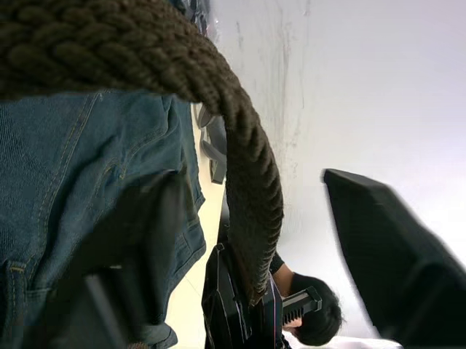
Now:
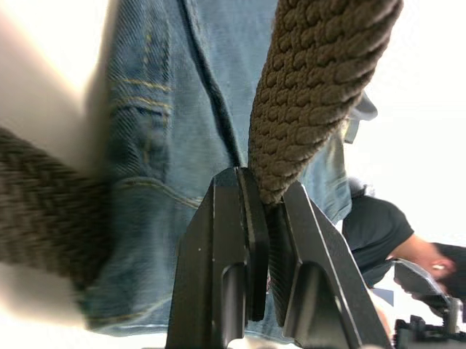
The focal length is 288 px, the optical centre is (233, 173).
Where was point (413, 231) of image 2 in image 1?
[283, 262]
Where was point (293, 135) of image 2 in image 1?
moved
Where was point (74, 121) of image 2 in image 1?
out of view
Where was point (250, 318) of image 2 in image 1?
on the gripper
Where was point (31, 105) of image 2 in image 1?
out of view
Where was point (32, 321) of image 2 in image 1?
out of view
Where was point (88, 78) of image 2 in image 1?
out of view
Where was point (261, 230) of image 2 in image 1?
on the gripper
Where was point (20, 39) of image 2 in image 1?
out of view
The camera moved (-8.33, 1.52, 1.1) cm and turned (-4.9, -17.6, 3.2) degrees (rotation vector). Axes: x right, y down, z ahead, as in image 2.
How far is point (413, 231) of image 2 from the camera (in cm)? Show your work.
Match in image 1: (283, 262)
Lens distortion: small
Corrected for the turn = (283, 262) rotated by (4.9, 17.6, -3.2) degrees = (385, 238)
Parallax in x = 385 - 413 = -28 px
Pixels from centre = 385 - 233 = 152 px
Depth = (focal length · move right - pixels from centre · move ahead) / parallax = (288 · (-8.33) - 152 · 1.1) / (-28) = (-2399.04 - 167.2) / (-28) = -2566.24 / (-28) = 91.7 cm
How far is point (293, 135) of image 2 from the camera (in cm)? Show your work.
Match in image 1: it moved, so can't triangulate
Depth ≈ 6.3 cm
